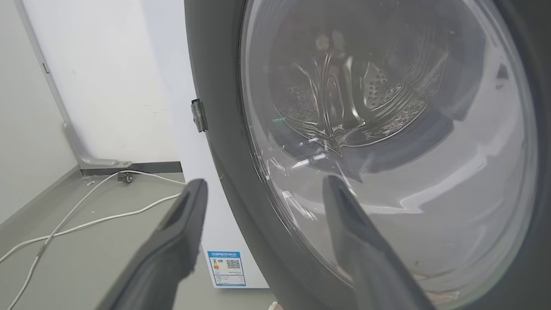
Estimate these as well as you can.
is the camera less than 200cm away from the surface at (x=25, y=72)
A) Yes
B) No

A) Yes

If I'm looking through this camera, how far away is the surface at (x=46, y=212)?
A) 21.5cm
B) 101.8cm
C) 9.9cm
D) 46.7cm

B) 101.8cm

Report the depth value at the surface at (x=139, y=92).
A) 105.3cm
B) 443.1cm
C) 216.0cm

A) 105.3cm

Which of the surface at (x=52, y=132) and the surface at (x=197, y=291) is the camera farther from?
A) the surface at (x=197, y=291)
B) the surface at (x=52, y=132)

B) the surface at (x=52, y=132)

